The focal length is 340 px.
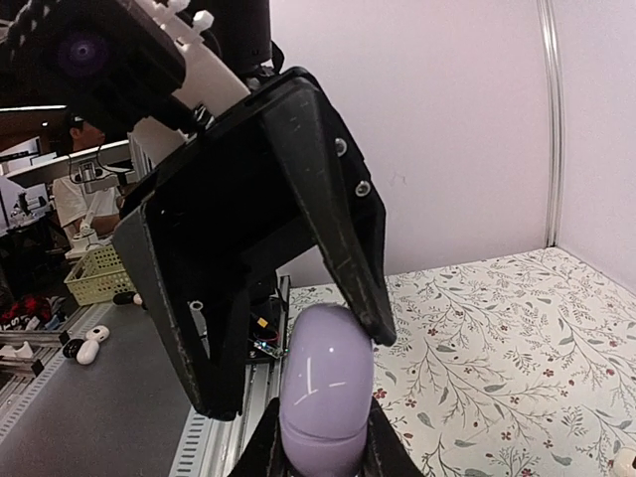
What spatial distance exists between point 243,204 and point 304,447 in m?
0.096

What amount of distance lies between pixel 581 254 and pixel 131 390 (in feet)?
3.338

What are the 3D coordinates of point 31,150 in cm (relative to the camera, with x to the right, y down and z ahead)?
(-336.1, -100.9, 287.7)

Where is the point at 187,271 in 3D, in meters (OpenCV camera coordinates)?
(-0.050, 0.013, 0.121)

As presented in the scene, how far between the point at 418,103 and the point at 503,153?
253mm

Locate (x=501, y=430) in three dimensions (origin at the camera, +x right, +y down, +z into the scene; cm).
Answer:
(21.7, 23.1, 31.8)

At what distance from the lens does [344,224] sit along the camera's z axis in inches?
3.38

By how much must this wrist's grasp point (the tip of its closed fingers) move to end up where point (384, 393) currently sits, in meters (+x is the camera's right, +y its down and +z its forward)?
(0.087, 0.159, 0.328)

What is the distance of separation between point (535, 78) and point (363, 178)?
2.781 feet

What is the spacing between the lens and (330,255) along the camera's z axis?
0.083 meters

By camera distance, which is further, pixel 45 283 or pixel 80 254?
pixel 45 283

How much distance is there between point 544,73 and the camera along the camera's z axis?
666mm

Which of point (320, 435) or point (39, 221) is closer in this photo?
point (320, 435)

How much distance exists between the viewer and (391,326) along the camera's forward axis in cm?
8.1

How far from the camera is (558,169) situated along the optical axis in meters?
0.726

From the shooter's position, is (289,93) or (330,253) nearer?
(330,253)

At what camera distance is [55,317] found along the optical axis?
1036 millimetres

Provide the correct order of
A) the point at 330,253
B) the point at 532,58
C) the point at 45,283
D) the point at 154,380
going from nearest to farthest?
1. the point at 330,253
2. the point at 154,380
3. the point at 532,58
4. the point at 45,283

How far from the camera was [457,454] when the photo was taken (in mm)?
304

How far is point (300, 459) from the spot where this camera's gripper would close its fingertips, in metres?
0.030

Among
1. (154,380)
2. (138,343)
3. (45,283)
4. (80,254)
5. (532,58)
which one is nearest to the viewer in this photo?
(154,380)

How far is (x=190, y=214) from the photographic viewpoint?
128 mm

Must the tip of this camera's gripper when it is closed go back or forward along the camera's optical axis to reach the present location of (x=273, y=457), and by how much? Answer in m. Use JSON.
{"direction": "back", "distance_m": 0.026}

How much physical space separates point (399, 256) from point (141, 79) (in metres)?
0.768

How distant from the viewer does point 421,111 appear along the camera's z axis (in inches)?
27.39

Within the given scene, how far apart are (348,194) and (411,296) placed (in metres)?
0.569

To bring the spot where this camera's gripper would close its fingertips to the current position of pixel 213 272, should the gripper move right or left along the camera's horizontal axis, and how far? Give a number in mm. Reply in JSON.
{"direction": "left", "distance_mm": 45}
